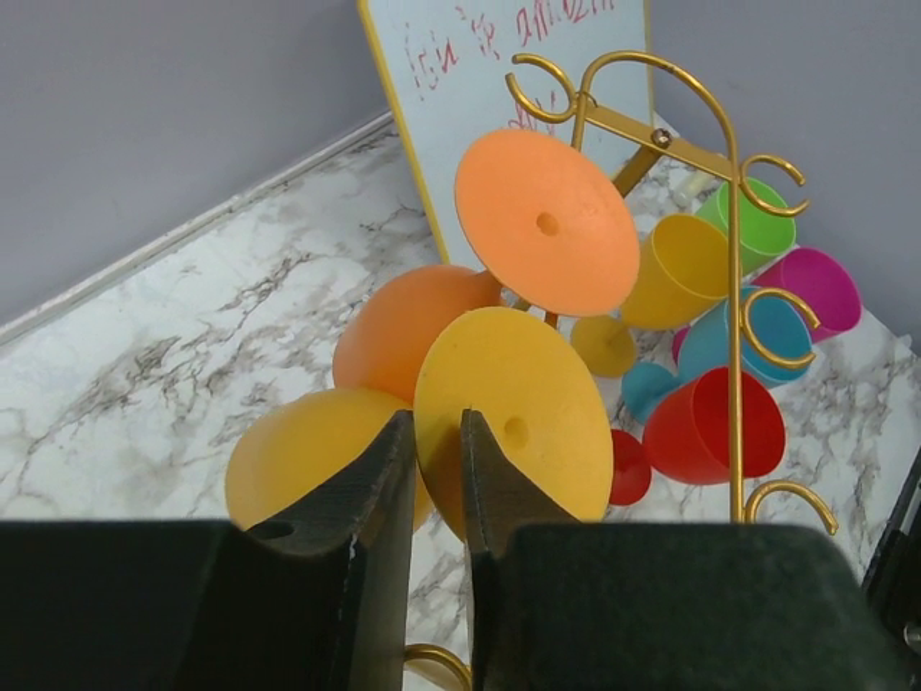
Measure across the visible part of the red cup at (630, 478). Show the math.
True size ~ 6.7 cm
Edges: (629, 504), (632, 437)
Size in pixels = sqrt((632 - 629)**2 + (504 - 437)**2) = 67 px
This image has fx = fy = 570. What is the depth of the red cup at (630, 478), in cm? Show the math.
Depth = focal length * true size / size in pixels = 570 * 6.7 / 67 = 57.0 cm
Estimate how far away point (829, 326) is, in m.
0.490
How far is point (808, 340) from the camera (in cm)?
46.2
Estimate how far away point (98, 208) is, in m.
0.439
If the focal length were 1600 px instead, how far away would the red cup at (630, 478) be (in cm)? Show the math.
Depth = focal length * true size / size in pixels = 1600 * 6.7 / 67 = 160.0 cm
